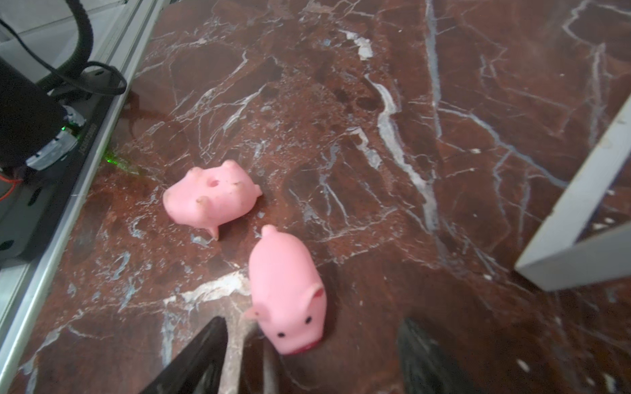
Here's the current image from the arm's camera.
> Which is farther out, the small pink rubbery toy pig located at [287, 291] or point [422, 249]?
Point [422, 249].
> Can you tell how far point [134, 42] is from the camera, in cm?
About 28.4 cm.
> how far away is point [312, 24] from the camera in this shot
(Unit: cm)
About 23.4 cm.
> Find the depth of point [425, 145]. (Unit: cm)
About 14.3 cm.
